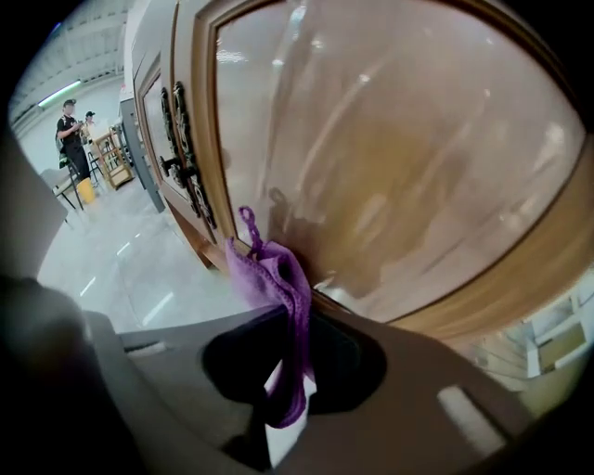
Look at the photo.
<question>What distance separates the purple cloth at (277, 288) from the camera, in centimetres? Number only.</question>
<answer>10</answer>
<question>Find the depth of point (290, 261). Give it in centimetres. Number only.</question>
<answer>11</answer>
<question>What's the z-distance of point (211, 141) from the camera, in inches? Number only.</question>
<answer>3</answer>
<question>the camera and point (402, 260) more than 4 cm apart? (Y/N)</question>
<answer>Y</answer>
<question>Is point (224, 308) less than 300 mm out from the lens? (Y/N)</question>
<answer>N</answer>
